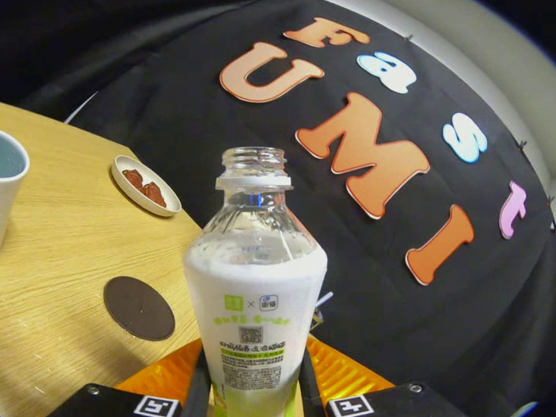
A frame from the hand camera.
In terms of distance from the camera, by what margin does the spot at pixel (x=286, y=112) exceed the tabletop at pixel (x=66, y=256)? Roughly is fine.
About 47 centimetres.
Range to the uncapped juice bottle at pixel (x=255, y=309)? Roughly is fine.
Roughly 8 centimetres.
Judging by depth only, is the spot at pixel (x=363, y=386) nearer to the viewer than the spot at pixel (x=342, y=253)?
Yep.
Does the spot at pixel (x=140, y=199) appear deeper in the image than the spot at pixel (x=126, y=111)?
Nope.
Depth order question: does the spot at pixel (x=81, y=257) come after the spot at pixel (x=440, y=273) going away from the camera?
Nope.
